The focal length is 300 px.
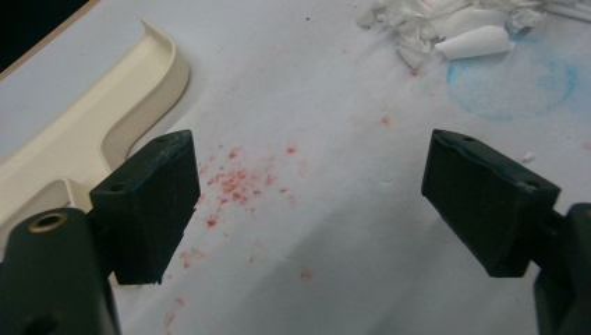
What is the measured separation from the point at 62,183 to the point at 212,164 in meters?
0.08

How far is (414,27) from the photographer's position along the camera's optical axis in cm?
15.6

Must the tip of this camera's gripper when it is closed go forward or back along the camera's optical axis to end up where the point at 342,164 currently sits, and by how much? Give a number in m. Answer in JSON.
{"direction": "forward", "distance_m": 0.027}

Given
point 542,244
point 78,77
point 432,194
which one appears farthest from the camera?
point 78,77

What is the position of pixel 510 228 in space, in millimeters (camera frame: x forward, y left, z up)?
(67, -48, -14)

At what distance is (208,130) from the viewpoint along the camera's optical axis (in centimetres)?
17.4

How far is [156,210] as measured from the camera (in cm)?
7.6

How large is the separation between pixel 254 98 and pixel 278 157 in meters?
0.04

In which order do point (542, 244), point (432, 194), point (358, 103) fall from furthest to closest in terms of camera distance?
point (358, 103)
point (432, 194)
point (542, 244)

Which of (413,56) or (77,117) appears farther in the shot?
(77,117)

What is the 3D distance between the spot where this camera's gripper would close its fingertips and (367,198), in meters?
0.03

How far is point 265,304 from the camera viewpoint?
0.12 meters

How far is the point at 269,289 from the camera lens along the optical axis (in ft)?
0.39

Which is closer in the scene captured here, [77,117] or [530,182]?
[530,182]

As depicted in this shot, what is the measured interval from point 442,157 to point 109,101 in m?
0.23

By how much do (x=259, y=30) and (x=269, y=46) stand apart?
0.02m

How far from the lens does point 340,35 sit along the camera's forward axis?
174mm

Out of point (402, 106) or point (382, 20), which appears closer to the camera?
point (402, 106)

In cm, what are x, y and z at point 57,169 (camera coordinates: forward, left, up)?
(20.4, 16.2, -0.1)

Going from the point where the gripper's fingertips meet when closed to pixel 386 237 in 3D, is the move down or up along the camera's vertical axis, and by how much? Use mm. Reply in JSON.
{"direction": "down", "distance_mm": 31}

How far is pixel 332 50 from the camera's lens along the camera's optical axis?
0.17 m

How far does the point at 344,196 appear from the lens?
12.7 cm

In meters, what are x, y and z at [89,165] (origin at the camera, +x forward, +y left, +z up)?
(0.194, 0.133, 0.002)

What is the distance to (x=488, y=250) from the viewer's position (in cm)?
7.4

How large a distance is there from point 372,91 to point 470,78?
1.67 inches

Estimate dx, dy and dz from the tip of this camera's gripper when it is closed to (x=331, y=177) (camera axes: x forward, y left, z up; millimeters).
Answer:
(26, -11, -9)

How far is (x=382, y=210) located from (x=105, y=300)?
96mm
